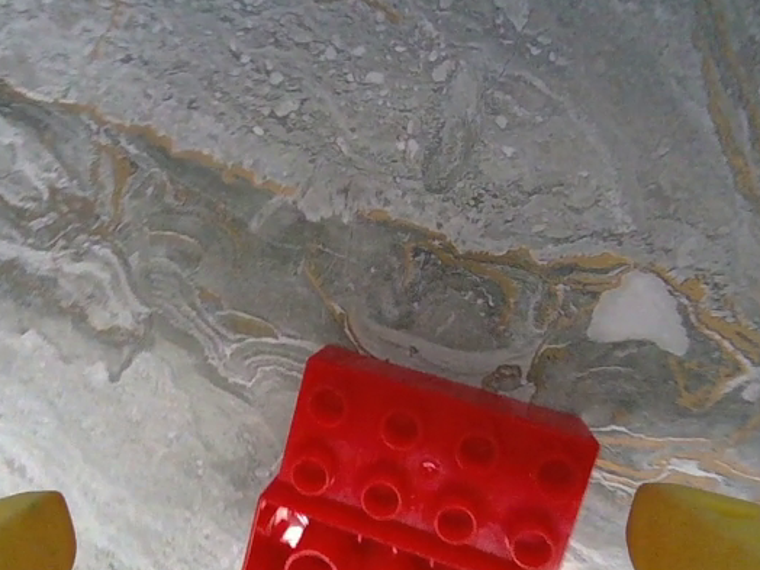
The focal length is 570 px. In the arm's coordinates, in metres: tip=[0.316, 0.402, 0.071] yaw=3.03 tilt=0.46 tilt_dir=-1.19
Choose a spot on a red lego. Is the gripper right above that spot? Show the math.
Red lego: at (425, 490)
Spot straight below the gripper: (382, 461)
Offset right in the image ≈ 0.009 m
Offset up in the image ≈ -0.007 m
Image right, in the arm's axes = (cos(yaw), sin(yaw)) = (cos(3.03), sin(3.03)) = (-0.994, 0.111)
Image up, in the arm's axes = (-sin(yaw), cos(yaw)) = (-0.111, -0.994)
Move = offset right × image right + offset up × image up = 0.009 × (-0.994, 0.111) + (-0.007) × (-0.111, -0.994) = (-0.008, 0.008) m
Target = tip + move = (0.316, 0.402) + (-0.008, 0.008) = (0.308, 0.410) m
Length of the move = √((-0.008)² + 0.008²) = 0.011 m
Lined up (within 0.02 m)? 0.011 < 0.02, so yes
